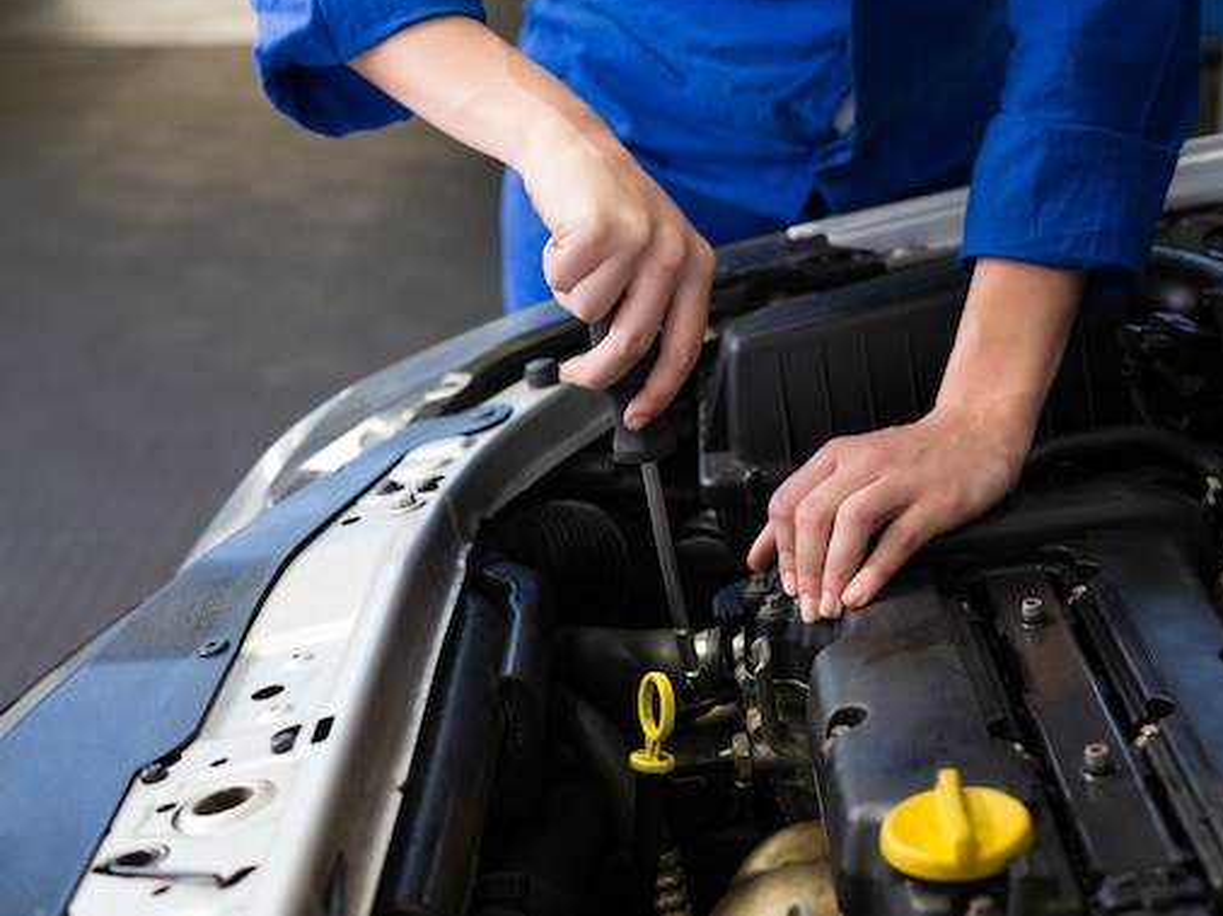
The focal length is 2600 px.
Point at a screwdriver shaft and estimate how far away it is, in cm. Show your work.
Position in the image: (670, 569)
Edge pixels: (646, 462), (692, 680)
Size in pixels = √((692 − 646)² + (680 − 462)²) = 223 px
Real size ≈ 11.3 cm
Depth = focal length × real size / size in pixels = 2600 × 11.3 / 223 = 131.7 cm
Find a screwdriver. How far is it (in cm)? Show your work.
Position in the image: (651, 479)
Edge pixels: (612, 315), (694, 687)
Size in pixels = √((694 − 612)² + (687 − 315)²) = 381 px
Real size ≈ 18.7 cm
Depth = focal length × real size / size in pixels = 2600 × 18.7 / 381 = 127.6 cm
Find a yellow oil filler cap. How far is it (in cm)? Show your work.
Position in the image: (955, 832)
Edge pixels: (880, 839), (1033, 825)
Size in pixels = √((1033 − 880)² + (839 − 825)²) = 154 px
Real size ≈ 6.0 cm
Depth = focal length × real size / size in pixels = 2600 × 6.0 / 154 = 101.3 cm
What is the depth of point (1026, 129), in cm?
136.6
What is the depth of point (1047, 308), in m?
1.349
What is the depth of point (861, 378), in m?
1.375
